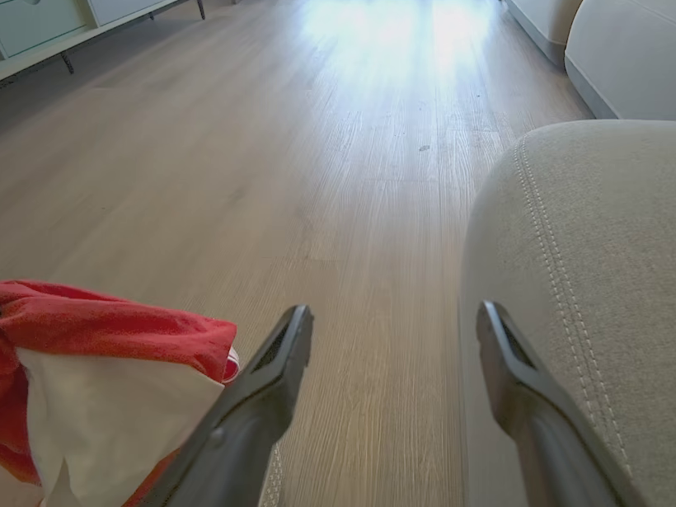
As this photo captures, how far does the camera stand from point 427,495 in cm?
46.5

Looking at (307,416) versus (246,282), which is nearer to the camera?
(307,416)

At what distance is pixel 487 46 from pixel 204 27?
1.453 metres

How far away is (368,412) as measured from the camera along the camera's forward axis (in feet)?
1.792

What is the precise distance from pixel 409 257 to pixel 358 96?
81.7 cm

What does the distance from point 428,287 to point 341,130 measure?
65.1cm

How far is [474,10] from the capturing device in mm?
2270

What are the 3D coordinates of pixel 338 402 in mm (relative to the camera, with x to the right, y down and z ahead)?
(2, 203, 562)

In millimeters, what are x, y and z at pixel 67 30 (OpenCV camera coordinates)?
(-915, -757, 1472)

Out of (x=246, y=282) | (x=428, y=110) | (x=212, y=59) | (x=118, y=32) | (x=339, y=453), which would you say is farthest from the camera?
(x=118, y=32)

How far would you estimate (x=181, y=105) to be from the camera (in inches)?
55.66

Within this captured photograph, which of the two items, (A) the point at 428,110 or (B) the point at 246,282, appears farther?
(A) the point at 428,110

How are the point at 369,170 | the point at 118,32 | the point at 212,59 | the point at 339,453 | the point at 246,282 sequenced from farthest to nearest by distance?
the point at 118,32 > the point at 212,59 > the point at 369,170 > the point at 246,282 > the point at 339,453

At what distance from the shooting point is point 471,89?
136.7cm

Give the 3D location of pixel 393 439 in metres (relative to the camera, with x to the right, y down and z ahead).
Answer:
(0.071, 0.237, 0.517)

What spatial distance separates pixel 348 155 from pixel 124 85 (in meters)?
1.031

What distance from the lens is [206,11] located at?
2.509 m

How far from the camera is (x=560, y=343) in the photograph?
228 millimetres

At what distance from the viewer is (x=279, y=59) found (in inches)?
67.69

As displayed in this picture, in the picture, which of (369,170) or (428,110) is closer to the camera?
(369,170)

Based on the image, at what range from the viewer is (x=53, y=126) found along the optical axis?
52.92 inches

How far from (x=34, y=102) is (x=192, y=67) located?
55.4 centimetres

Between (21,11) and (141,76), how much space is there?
0.411 metres
